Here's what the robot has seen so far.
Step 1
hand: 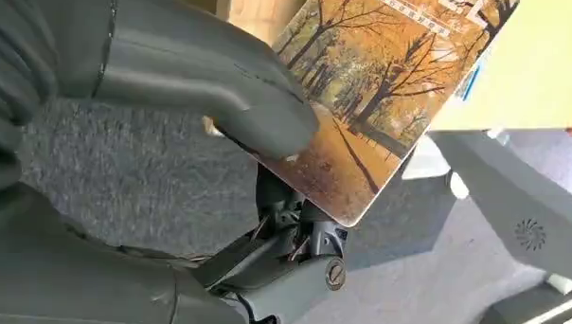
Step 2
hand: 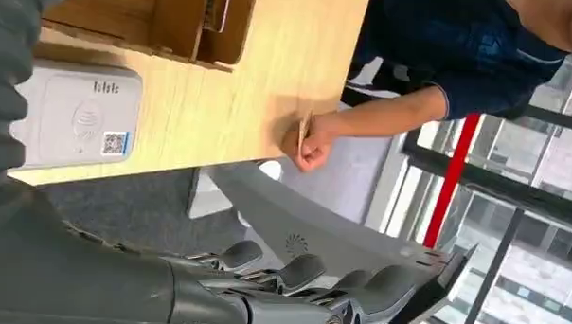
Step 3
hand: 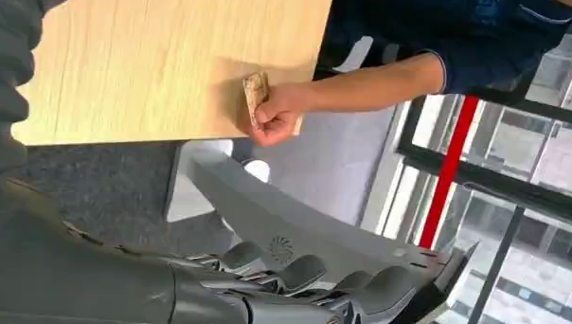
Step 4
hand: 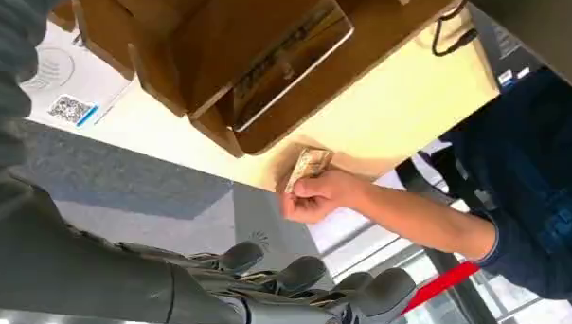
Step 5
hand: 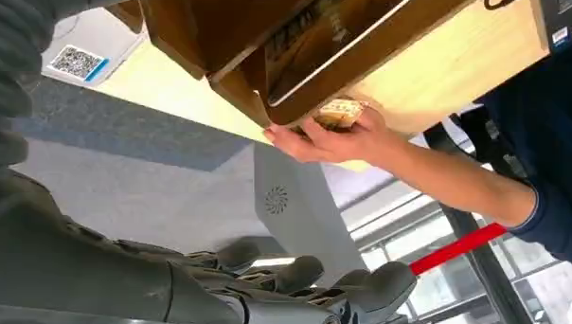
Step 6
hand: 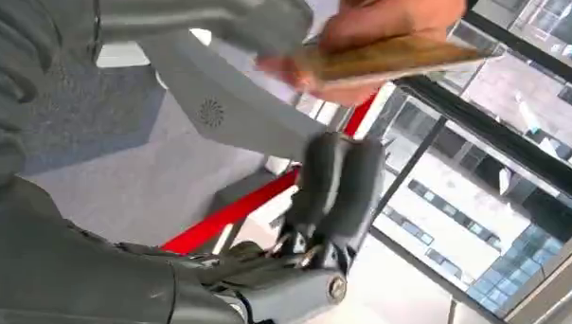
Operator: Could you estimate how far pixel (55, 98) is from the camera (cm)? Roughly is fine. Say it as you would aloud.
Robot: One hundred fifty centimetres.
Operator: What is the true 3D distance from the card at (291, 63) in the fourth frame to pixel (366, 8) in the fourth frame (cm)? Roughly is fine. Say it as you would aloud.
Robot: Five centimetres.
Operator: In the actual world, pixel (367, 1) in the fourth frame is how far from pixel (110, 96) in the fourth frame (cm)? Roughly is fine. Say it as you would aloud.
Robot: Nineteen centimetres.
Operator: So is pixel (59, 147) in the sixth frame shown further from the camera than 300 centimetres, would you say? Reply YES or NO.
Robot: NO.
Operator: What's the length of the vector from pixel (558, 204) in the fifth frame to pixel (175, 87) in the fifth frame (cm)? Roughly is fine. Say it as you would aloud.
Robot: Sixty centimetres.
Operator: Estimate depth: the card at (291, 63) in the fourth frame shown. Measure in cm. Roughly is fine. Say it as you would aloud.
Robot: Fifteen centimetres.
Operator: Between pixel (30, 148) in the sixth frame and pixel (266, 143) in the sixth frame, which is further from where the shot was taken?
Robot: Pixel (30, 148) in the sixth frame.
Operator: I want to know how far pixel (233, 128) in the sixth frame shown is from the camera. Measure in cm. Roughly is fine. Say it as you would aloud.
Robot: One hundred twenty-seven centimetres.
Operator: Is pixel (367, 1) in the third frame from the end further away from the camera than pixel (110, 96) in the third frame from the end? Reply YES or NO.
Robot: NO.
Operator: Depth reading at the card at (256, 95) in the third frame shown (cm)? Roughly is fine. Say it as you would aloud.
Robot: Fifty-three centimetres.
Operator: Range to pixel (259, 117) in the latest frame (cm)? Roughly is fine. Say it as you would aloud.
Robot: One hundred twenty centimetres.
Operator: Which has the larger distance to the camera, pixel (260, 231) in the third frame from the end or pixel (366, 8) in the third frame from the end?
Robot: Pixel (260, 231) in the third frame from the end.
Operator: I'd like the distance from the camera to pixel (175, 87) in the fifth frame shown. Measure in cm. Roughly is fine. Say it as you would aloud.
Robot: Thirty-two centimetres.
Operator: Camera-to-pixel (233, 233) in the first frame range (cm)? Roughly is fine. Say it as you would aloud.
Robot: One hundred forty centimetres.
